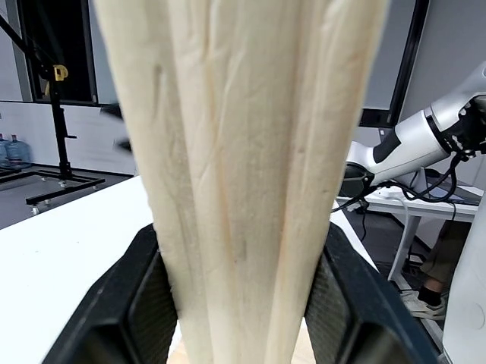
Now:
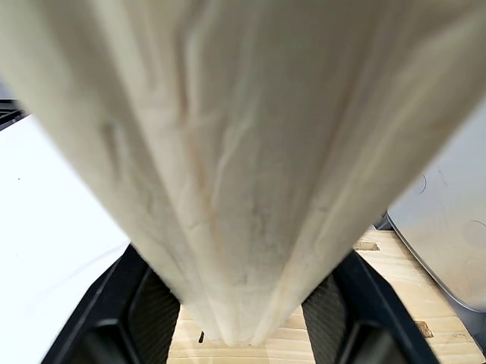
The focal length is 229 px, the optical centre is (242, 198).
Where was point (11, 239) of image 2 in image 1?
[62, 311]
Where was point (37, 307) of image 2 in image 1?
out of view
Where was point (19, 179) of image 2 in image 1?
[87, 252]
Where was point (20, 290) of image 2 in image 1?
out of view
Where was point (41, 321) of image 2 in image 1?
out of view
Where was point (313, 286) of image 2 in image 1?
on the gripper
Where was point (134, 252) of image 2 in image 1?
on the gripper
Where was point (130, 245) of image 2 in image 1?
on the gripper
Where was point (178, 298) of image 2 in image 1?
on the gripper
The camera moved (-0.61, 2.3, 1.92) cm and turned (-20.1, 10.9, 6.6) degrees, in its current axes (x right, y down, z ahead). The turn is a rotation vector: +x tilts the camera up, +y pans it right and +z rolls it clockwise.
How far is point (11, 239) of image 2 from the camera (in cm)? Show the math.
Match in image 1: (62, 311)
Lens distortion: small
Without the rotation = (62, 311) rotated by (20.1, -10.9, -6.6) degrees = (21, 256)
Parallax in y = 256 − 239 = 17 px
Pixels from centre = 256 − 198 = 58 px
Depth = (focal length × move down − pixels from centre × move ahead) / parallax = (229 × 2.3 − 58 × 1.92) / 17 = (526.7 − 111.36) / 17 = 415.34 / 17 = 24.4 cm
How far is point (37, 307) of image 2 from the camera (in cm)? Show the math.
Match in image 1: out of view, so can't triangulate
Estimated depth ≈ 19.8 cm
